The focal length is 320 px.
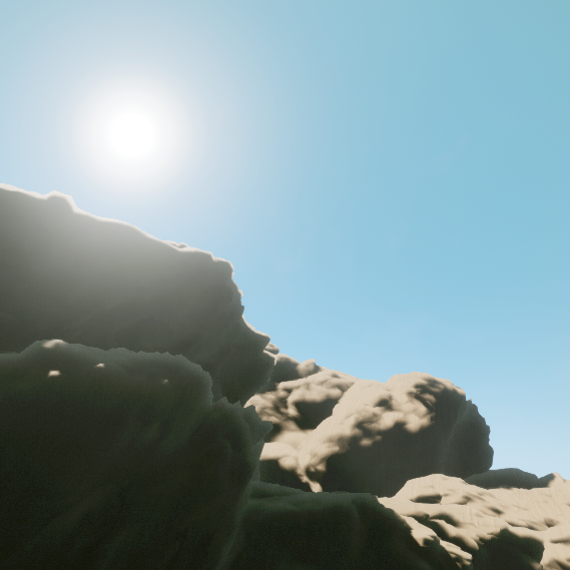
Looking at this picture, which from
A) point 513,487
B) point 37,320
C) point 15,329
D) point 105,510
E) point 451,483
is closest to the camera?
point 105,510

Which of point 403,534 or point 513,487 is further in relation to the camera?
point 513,487

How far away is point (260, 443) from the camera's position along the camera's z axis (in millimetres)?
30517

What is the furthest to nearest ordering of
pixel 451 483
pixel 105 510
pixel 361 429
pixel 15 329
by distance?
pixel 361 429
pixel 451 483
pixel 15 329
pixel 105 510

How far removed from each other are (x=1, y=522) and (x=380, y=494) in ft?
239

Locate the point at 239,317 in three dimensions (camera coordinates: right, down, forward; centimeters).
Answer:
(-667, 469, 4680)

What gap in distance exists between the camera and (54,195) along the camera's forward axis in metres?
32.4

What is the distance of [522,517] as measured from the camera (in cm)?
4685

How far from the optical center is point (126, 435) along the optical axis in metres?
13.0

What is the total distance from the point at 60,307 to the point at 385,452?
221 feet

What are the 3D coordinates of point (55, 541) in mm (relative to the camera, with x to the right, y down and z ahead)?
(-8156, 9096, 11360)

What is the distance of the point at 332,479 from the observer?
68.2m

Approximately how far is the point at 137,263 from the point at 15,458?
2459 cm

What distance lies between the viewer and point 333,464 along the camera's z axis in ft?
232

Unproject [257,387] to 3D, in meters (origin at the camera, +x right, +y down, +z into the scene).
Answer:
(-4.62, 17.08, 53.91)

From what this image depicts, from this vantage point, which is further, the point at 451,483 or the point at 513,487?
the point at 513,487

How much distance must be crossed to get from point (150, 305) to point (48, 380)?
20.2 m

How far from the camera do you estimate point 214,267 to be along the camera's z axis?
42429 mm

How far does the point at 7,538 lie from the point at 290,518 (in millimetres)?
12309

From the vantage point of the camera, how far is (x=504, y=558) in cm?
2475

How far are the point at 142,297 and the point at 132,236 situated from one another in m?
7.32

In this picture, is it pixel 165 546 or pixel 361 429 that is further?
pixel 361 429

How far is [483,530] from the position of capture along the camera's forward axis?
25346 millimetres
